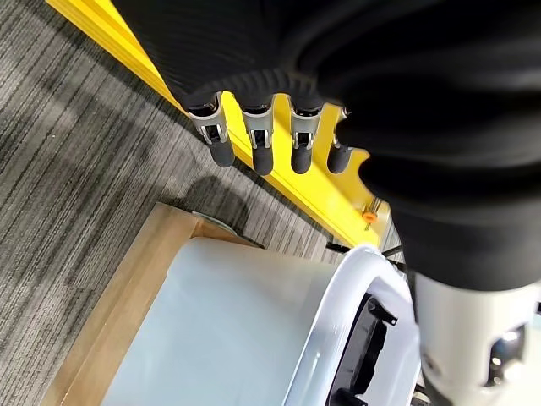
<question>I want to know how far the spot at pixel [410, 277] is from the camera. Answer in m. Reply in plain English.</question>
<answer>In camera coordinates, the spot at pixel [410, 277] has a depth of 0.090 m.</answer>
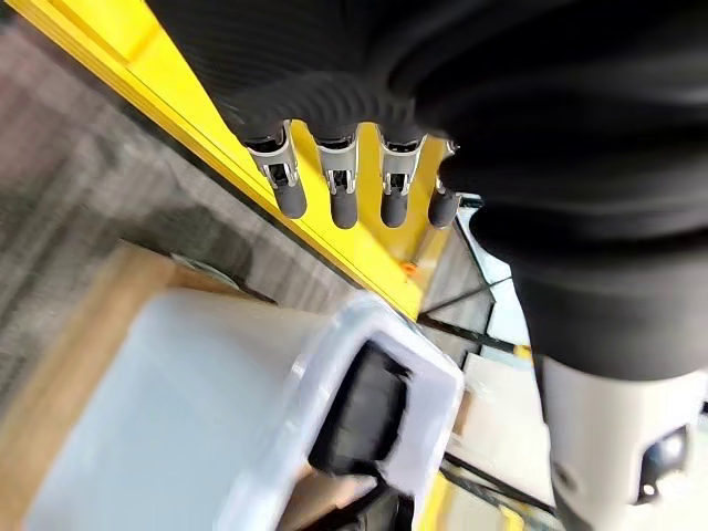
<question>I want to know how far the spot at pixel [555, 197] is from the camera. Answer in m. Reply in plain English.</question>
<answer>In camera coordinates, the spot at pixel [555, 197] has a depth of 0.055 m.</answer>
